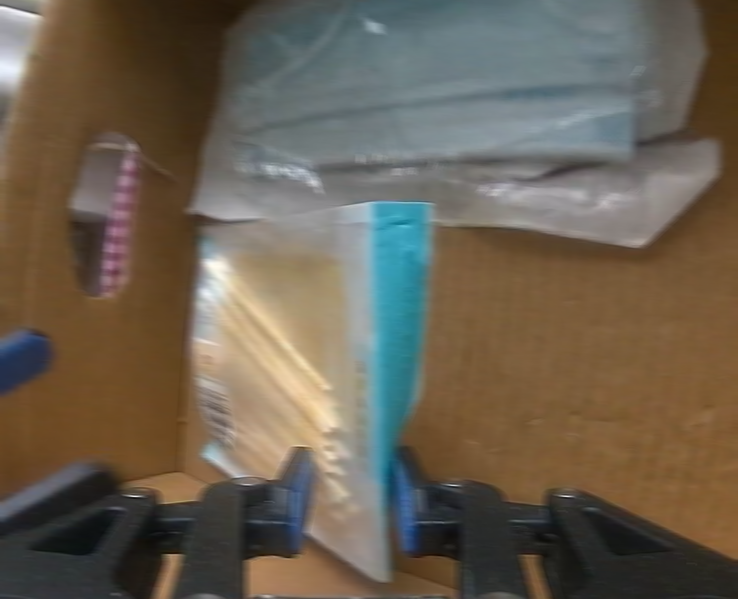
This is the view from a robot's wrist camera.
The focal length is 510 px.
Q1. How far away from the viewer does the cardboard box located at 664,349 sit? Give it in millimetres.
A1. 135

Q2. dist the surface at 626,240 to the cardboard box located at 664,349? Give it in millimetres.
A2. 35

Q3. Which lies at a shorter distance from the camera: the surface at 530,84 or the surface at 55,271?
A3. surface at 530,84

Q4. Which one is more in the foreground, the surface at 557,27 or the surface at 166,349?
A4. surface at 557,27

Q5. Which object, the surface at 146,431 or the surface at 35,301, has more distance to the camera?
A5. surface at 146,431

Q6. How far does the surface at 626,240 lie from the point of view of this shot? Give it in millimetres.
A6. 138

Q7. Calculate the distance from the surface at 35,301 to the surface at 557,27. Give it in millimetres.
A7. 217

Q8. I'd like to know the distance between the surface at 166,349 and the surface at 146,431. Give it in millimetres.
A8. 42

